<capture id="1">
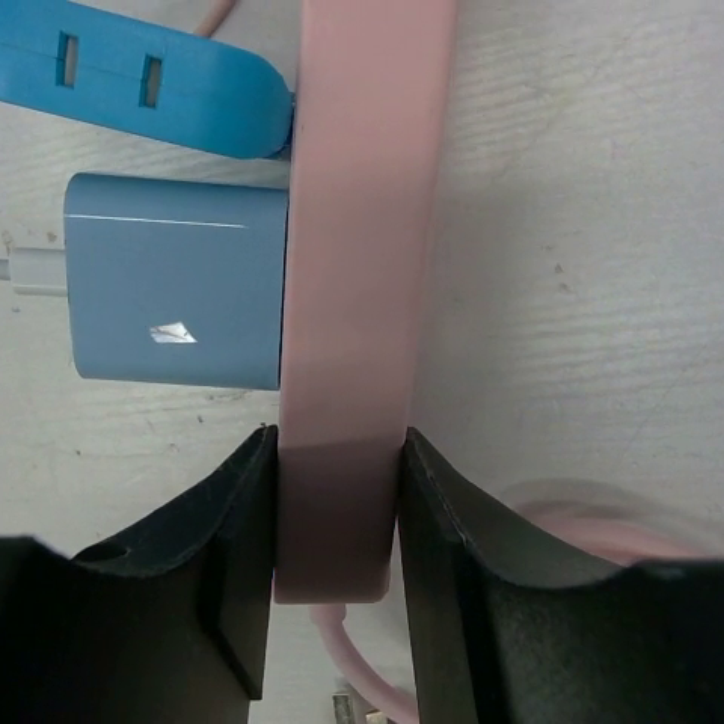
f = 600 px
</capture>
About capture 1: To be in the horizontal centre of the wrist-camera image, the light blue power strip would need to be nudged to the right.
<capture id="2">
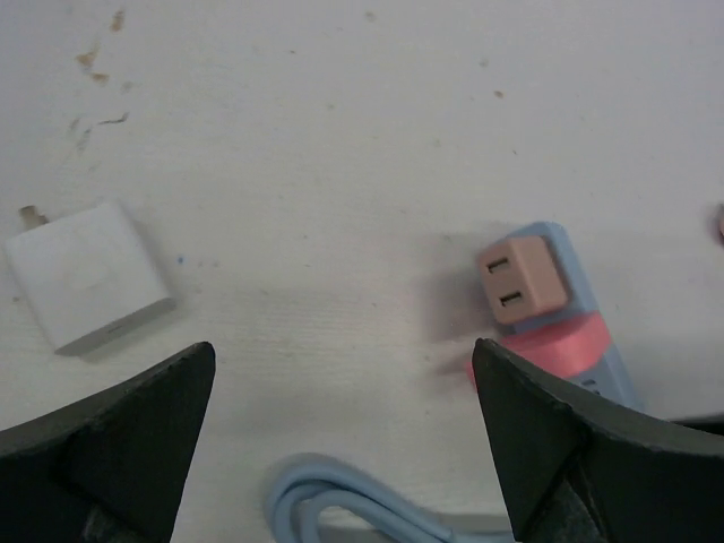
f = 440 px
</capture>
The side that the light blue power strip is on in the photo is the right.
